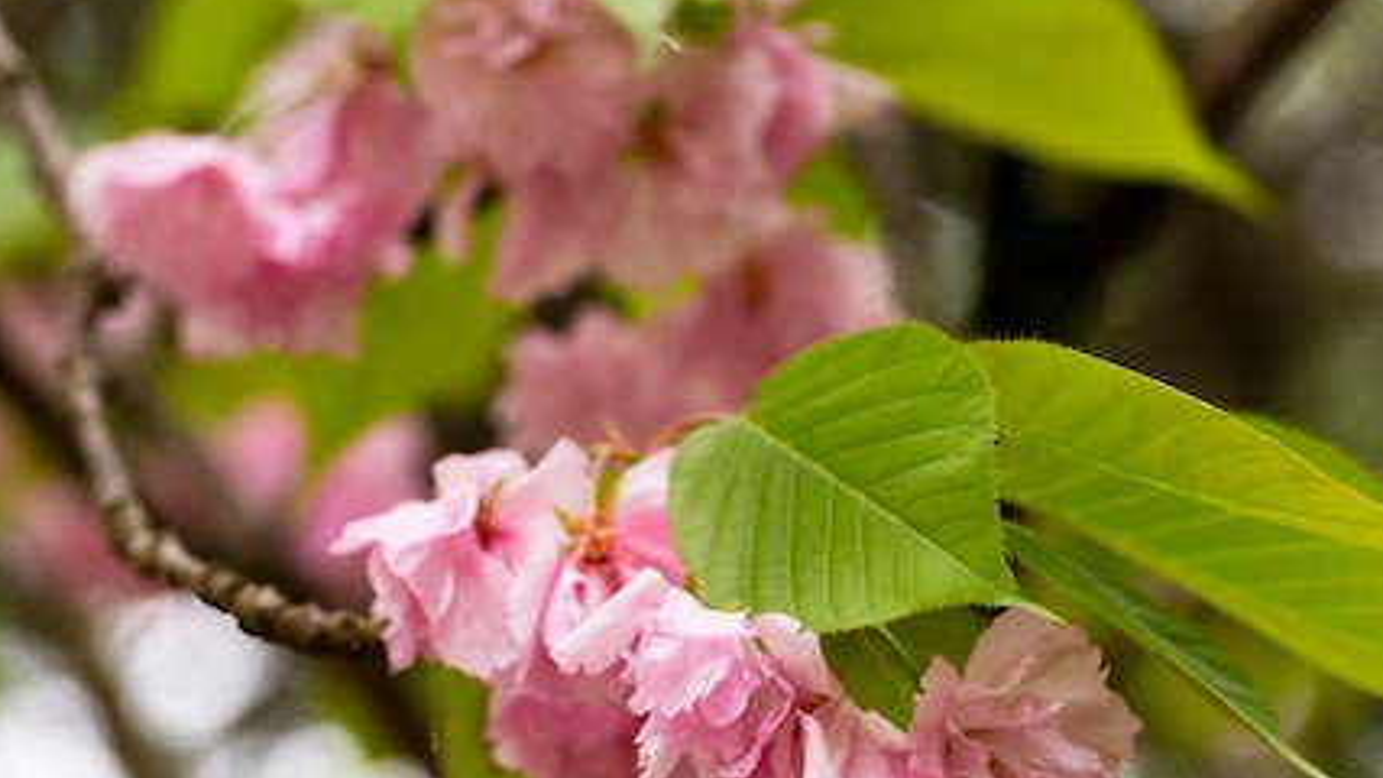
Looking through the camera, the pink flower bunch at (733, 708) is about 0.38 metres away.
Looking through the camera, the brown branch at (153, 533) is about 0.48 metres away.
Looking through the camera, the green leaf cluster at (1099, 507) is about 0.41 metres away.
